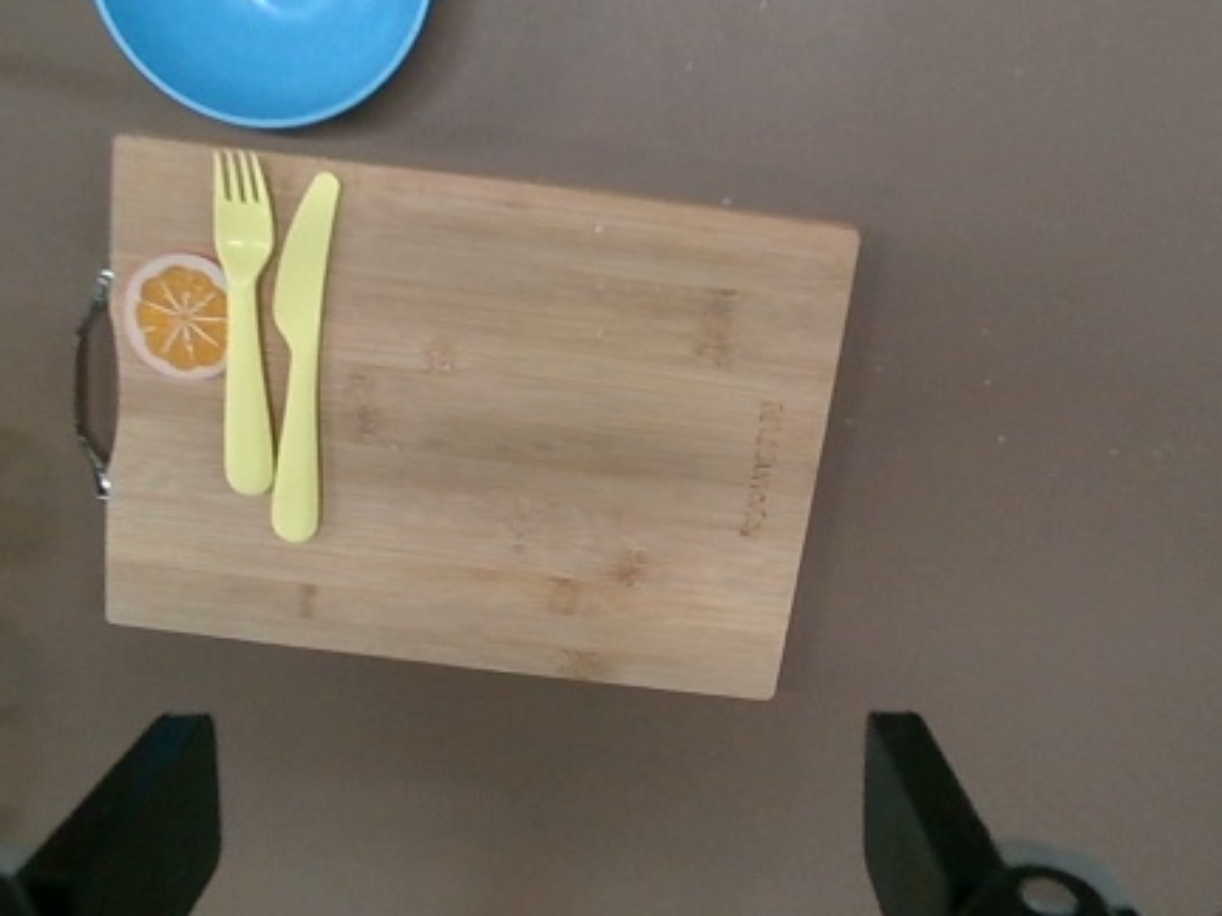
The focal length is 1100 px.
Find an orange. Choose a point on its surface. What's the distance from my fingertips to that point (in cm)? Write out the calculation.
Where the fingertips would meet: pixel (543, 737), depth ≈ 16.4 cm
Orange: pixel (180, 293), depth ≈ 48.6 cm
Ahead = object depth - fingertip depth = 48.6 - 16.4 = 32.2 cm
Right of the fingertips ≈ -18.2 cm
Down from the fingertips ≈ -7.5 cm
Straight-line distance = √(ahead² + right² + down²) = √(32.2² + (-18.2)² + (-7.5)²) = 37.7 cm
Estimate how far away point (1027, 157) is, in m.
0.487
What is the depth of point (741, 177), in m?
0.489
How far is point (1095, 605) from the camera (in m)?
0.538
